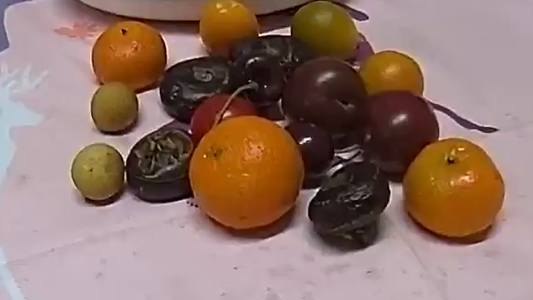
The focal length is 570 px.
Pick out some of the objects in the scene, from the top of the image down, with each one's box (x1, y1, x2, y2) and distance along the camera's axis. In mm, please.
1. yellow-green round fruit: [291, 0, 360, 60]; 324 mm
2. orange fruit: [91, 20, 167, 92]; 302 mm
3. orange fruit: [359, 50, 424, 96]; 281 mm
4. dark dried date: [160, 56, 234, 123]; 291 mm
5. yellow-green round fruit: [90, 82, 138, 134]; 279 mm
6. red cherry: [189, 94, 258, 143]; 265 mm
7. orange fruit: [189, 116, 305, 230]; 215 mm
8. dark dried date: [125, 124, 193, 202]; 242 mm
9. orange fruit: [403, 138, 505, 239]; 221 mm
10. yellow-green round fruit: [72, 143, 125, 203]; 237 mm
11. dark dried date: [308, 159, 391, 249]; 217 mm

